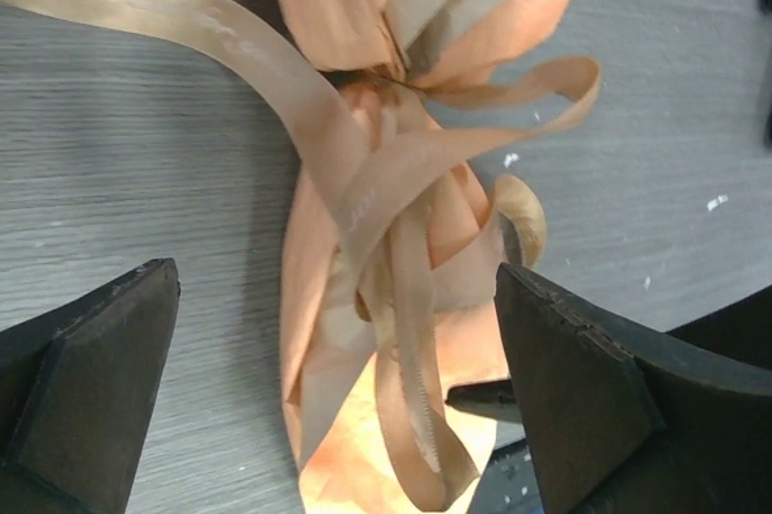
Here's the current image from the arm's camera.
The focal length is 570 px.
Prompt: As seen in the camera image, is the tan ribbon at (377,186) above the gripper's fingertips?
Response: Yes.

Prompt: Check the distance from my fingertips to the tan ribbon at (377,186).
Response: Approx. 0.040 meters.

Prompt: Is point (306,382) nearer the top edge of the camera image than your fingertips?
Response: No.

